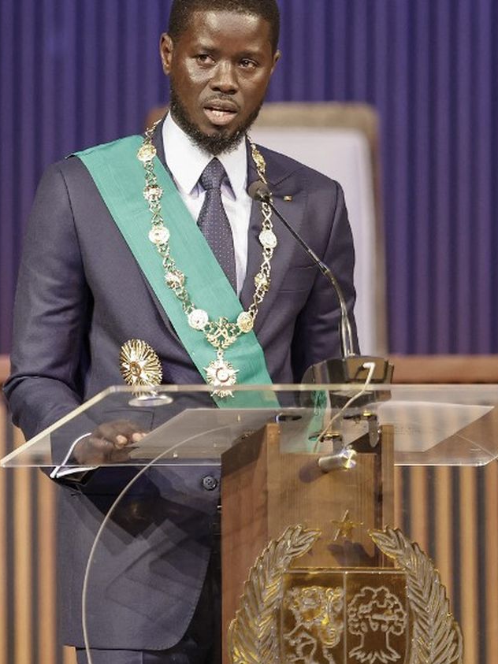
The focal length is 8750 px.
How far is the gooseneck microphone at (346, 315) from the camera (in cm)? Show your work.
Opposite edges: (257, 178), (359, 356)
Real size across the view ≈ 27.4 cm
Size in pixels = √((359 - 257)² + (356 - 178)²) = 205 px
Depth = focal length × real size / size in pixels = 8750 × 27.4 / 205 = 1169.5 cm
